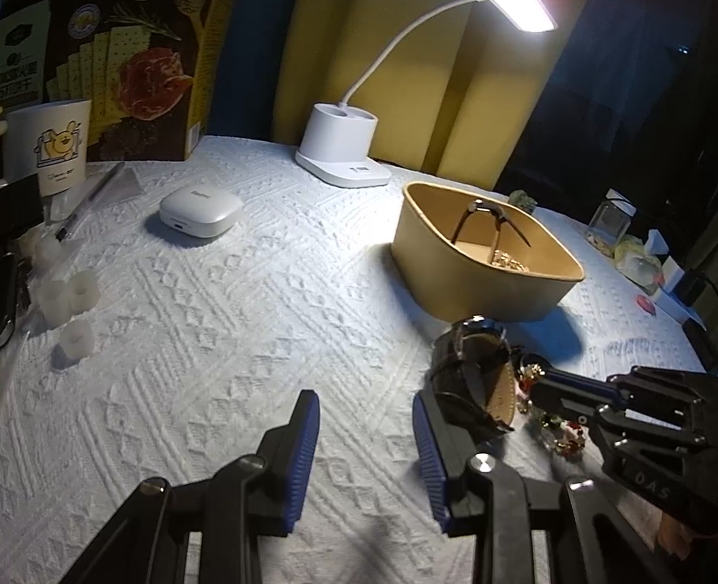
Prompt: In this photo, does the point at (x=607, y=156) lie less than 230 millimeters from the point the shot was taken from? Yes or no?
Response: no

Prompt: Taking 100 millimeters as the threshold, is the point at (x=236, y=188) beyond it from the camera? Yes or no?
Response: yes

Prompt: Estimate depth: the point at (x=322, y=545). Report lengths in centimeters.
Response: 10.2 centimeters

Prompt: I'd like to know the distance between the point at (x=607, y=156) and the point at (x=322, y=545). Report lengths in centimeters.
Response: 85.0 centimeters

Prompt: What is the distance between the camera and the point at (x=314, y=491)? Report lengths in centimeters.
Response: 11.9 centimeters

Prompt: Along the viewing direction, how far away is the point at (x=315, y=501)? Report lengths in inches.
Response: 4.6 inches

